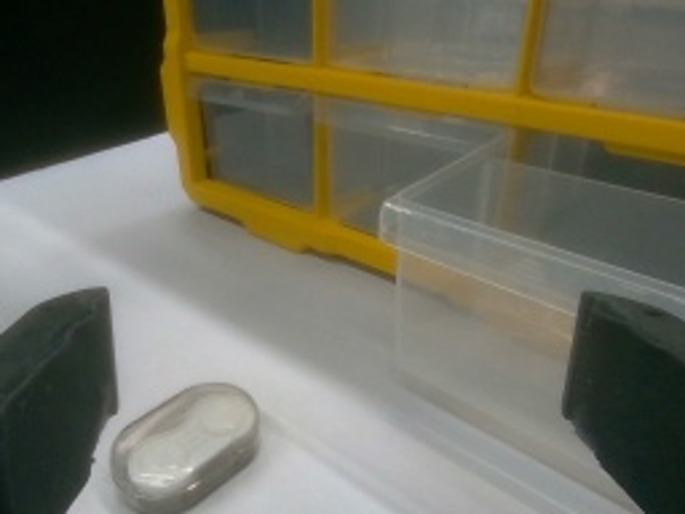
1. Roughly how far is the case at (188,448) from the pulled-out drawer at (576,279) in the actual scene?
Around 14.9 centimetres.
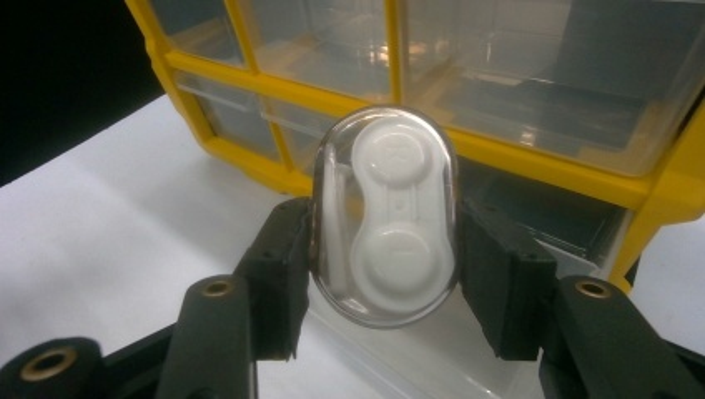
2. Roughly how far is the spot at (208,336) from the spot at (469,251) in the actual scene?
Around 5.7 centimetres.
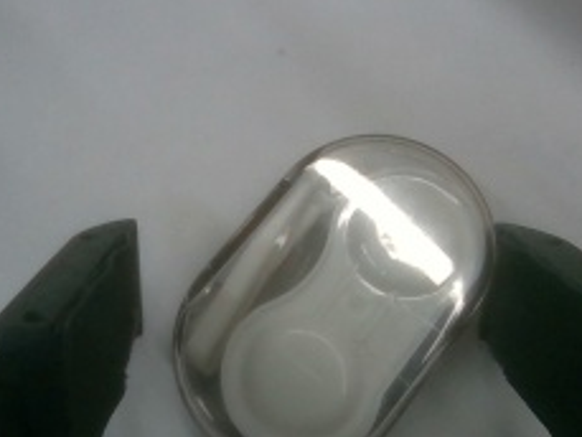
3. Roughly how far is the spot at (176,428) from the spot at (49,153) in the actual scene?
Around 6.9 centimetres.
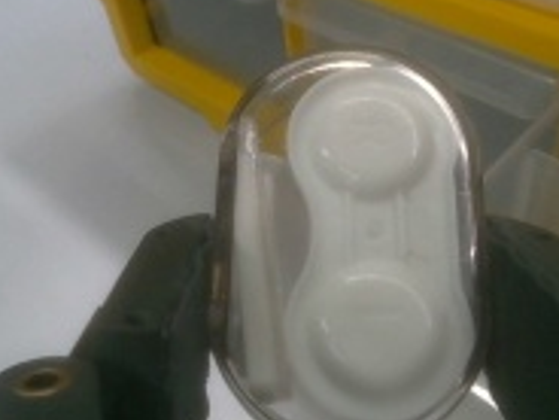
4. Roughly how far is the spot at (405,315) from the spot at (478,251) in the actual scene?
Around 1.4 centimetres.
